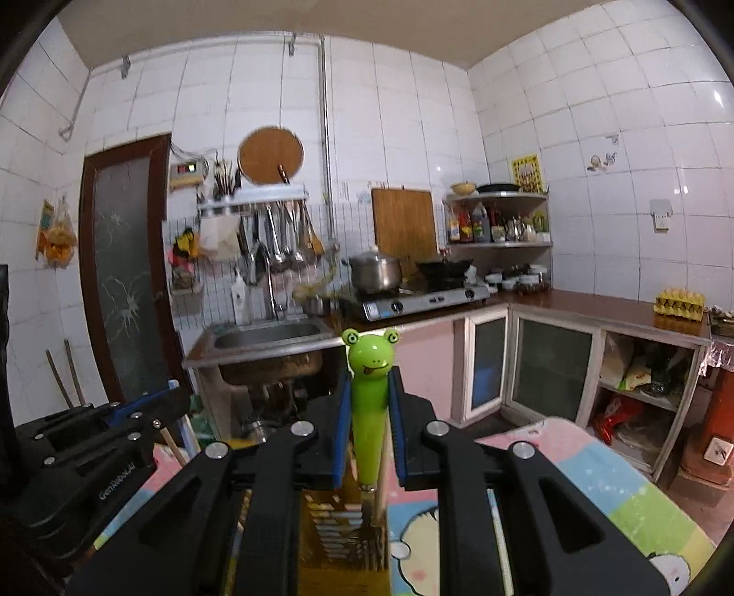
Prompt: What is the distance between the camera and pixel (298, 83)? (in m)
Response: Pixel (298, 83) sits about 1.34 meters away.

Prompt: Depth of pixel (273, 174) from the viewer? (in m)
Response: I'd say 1.36 meters.

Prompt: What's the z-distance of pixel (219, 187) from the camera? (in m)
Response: Maybe 1.22 meters.

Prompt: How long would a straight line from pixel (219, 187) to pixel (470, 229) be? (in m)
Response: About 1.56 meters, straight-line.

